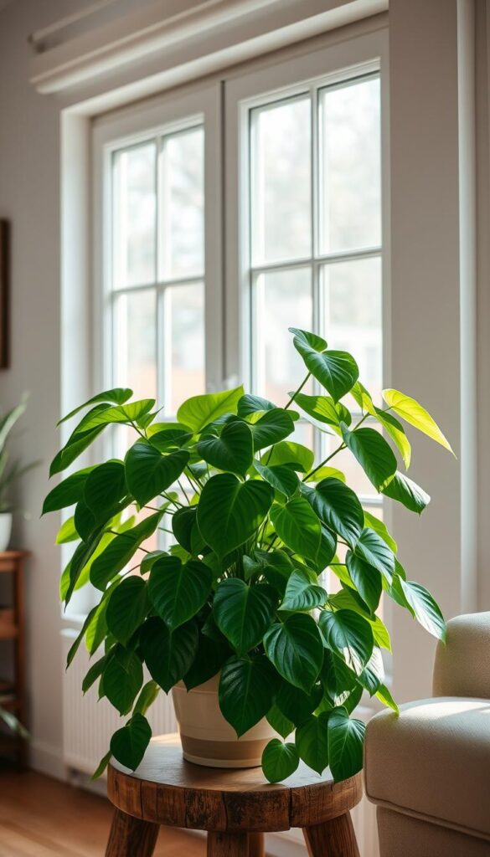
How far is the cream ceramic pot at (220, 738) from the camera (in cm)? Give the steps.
Opposite edges: (179, 734), (277, 734)
Actual size ≈ 16.9 cm
Size in pixels = 277 - 179 = 98 px
Focal length ≈ 960 px
Distance = focal length × actual size / size in pixels = 960 × 16.9 / 98 = 165.6 cm
